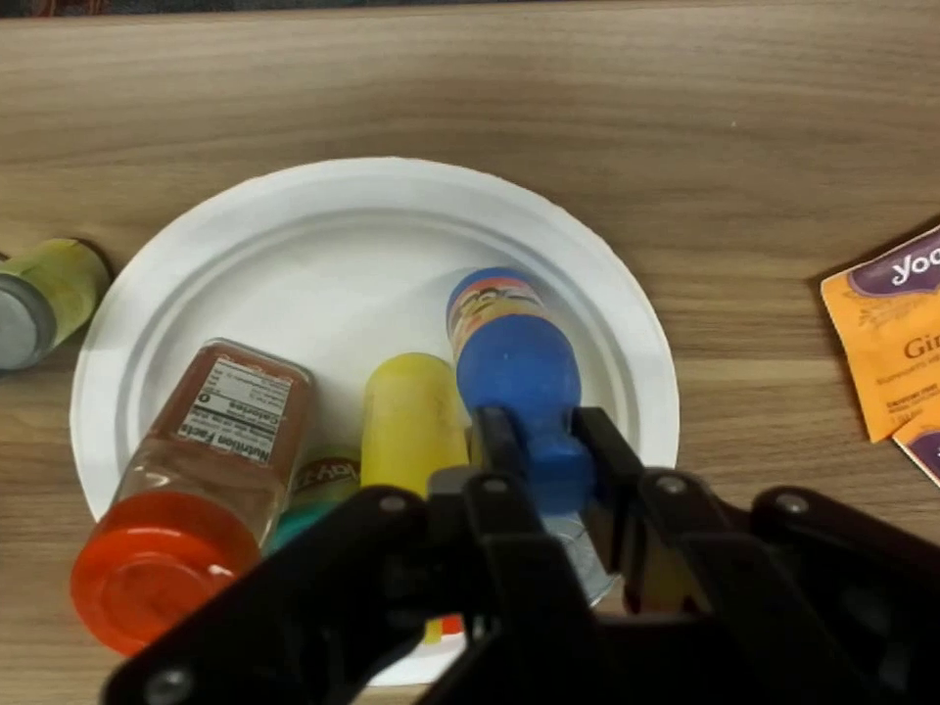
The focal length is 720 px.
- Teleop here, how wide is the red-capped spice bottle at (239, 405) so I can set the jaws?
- 4.1 cm
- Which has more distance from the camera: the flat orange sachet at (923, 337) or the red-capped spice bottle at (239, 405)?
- the flat orange sachet
